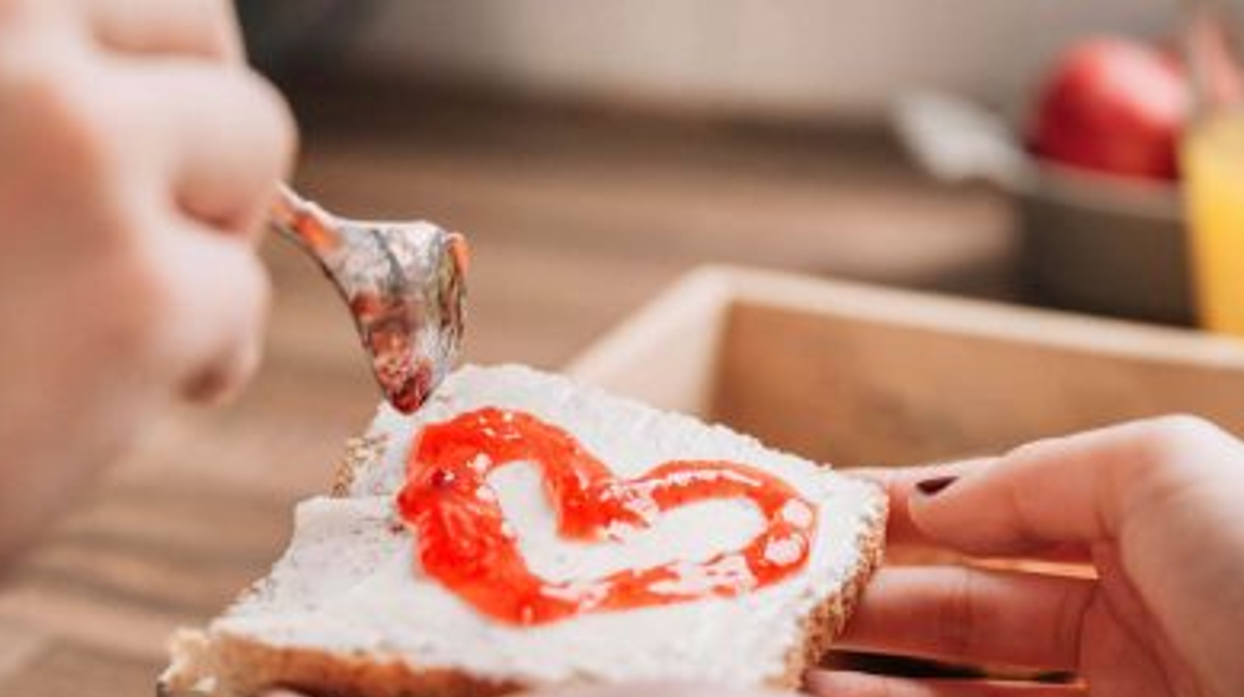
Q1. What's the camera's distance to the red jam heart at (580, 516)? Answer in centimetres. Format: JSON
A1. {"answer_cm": 60.0}

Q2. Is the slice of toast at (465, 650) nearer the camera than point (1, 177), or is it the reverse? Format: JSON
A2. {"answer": "point (1, 177)"}

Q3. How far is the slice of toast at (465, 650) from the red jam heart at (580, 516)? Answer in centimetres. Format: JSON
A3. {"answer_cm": 4.4}

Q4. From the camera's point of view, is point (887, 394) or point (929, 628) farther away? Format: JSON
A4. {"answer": "point (887, 394)"}

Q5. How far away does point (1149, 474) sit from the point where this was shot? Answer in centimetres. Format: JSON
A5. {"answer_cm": 59.7}

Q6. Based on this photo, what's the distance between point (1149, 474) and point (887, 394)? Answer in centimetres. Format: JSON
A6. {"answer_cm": 18.5}

